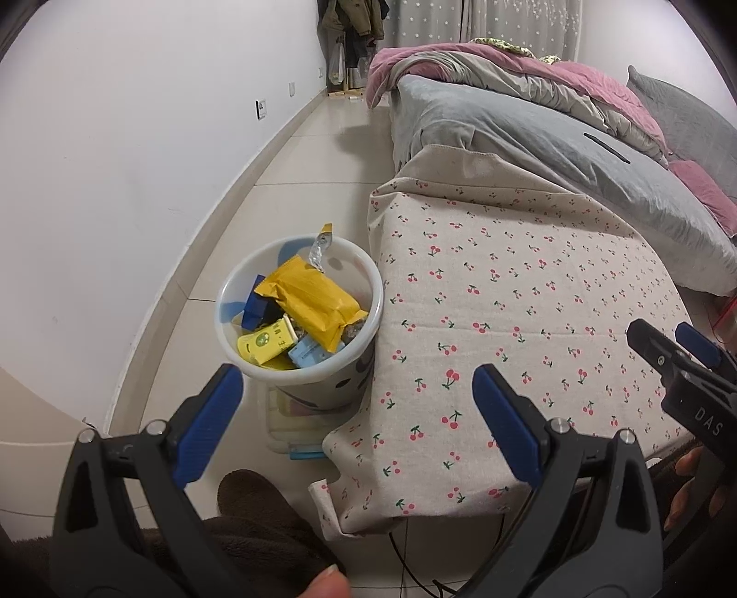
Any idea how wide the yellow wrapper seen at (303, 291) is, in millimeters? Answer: 54 millimeters
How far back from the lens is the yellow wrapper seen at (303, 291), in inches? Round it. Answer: 11 inches
